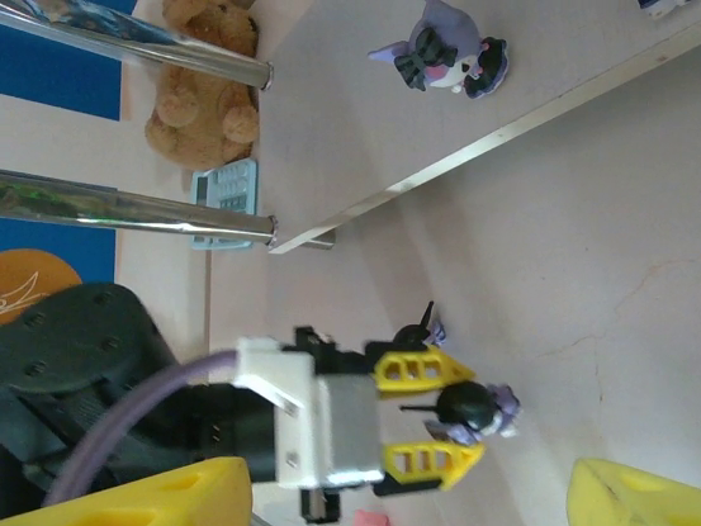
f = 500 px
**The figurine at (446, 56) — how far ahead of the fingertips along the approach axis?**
7.5 in

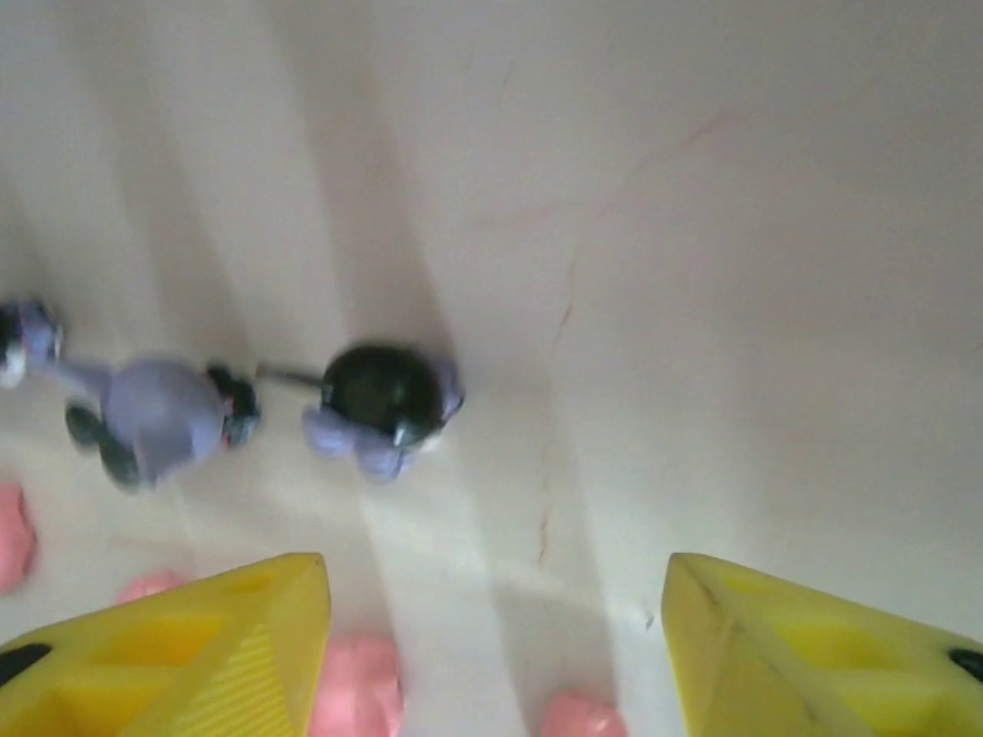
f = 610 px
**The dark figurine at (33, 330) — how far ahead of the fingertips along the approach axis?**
5.3 in

